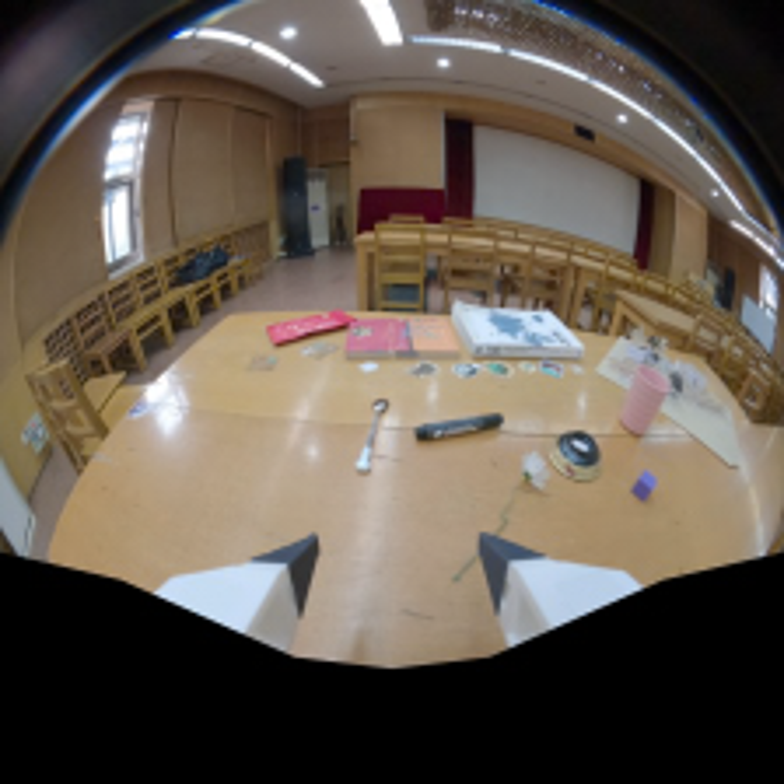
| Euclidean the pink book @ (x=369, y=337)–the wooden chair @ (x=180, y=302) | 3219 mm. |
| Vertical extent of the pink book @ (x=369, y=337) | 18 mm. |
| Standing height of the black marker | 20 mm. |
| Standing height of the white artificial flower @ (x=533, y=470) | 33 mm. |
